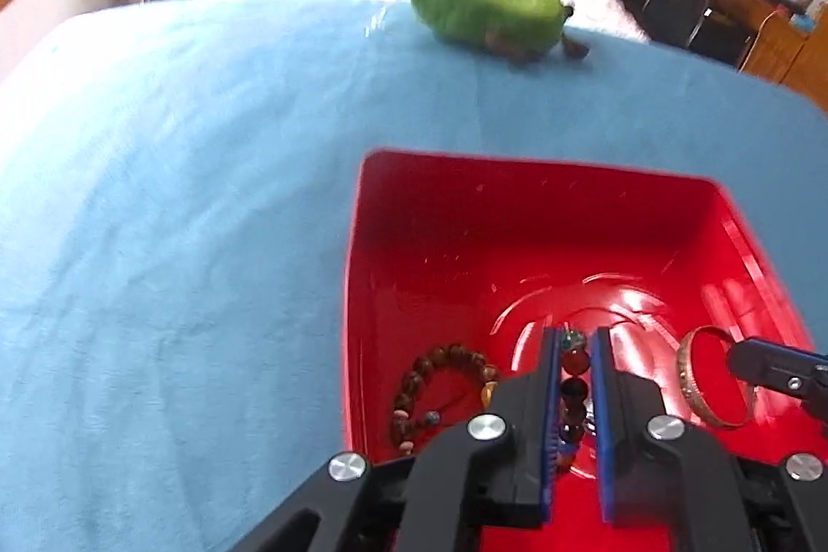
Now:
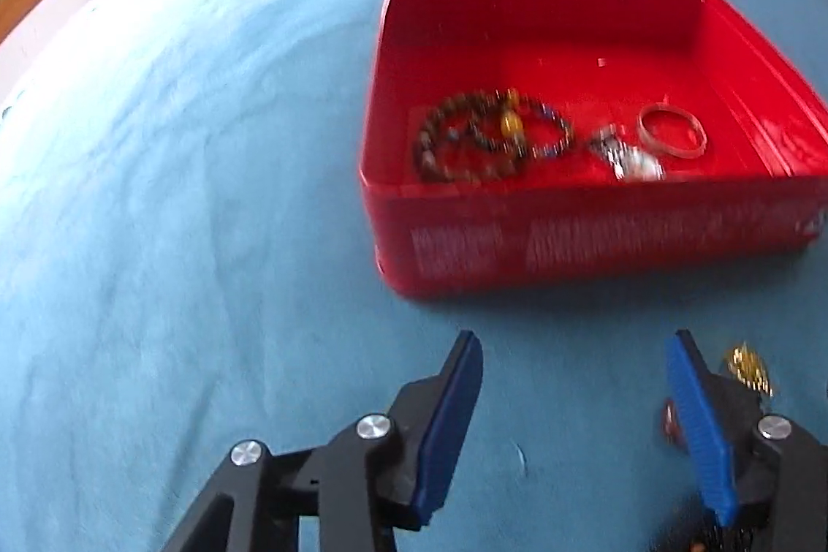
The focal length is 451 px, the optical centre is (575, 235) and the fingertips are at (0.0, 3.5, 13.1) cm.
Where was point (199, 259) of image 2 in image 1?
[181, 522]
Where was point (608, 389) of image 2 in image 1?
out of view
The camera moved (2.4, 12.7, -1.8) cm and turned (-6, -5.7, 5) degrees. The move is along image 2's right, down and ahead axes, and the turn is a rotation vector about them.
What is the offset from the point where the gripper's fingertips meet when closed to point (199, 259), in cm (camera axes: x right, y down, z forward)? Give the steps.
Same point in image 1: (181, 522)
Lens distortion: too large to triangulate
Depth by eye ≈ 16.7 cm
Right of the camera ≈ -18.9 cm
Down from the camera ≈ 1.2 cm
Offset = (right, down, depth) - fingertips = (-18.9, 1.2, 16.7) - (0.0, 3.5, 13.1) = (-18.9, -2.3, 3.6) cm
If I closed now, would that point be between the fingertips? no
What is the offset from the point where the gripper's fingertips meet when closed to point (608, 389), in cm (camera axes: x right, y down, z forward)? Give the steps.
Same point in image 1: out of view, so can't triangulate
Depth by eye ≈ 18.0 cm
Right of the camera ≈ 1.4 cm
Down from the camera ≈ 6.4 cm
Offset = (right, down, depth) - fingertips = (1.4, 6.4, 18.0) - (0.0, 3.5, 13.1) = (1.4, 2.9, 4.9) cm
If I closed now, would that point be between the fingertips? no
